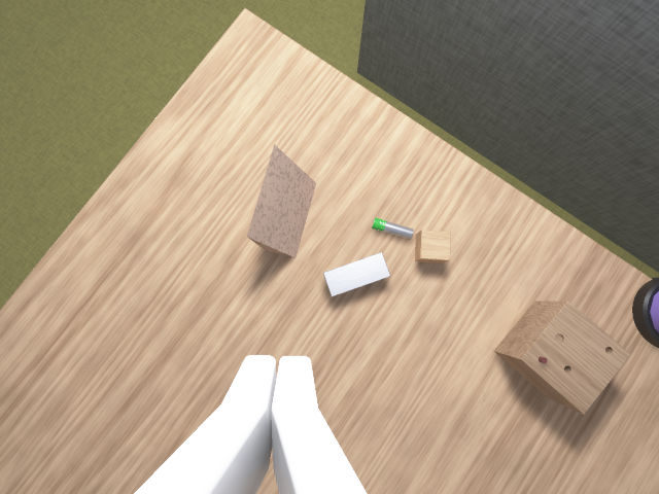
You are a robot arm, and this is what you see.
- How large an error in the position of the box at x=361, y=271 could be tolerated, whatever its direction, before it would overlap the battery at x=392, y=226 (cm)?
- approx. 2.8 centimeters
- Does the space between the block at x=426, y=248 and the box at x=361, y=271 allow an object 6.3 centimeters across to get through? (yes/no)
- no
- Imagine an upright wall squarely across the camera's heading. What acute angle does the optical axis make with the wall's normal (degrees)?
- approx. 83 degrees
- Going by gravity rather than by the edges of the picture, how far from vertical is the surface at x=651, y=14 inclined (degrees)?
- approx. 0 degrees
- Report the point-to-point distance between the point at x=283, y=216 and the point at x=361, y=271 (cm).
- approx. 11.2 centimeters
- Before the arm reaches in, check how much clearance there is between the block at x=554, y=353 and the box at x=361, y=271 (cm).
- approx. 15.5 centimeters
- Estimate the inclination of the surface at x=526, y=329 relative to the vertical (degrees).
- approx. 0 degrees
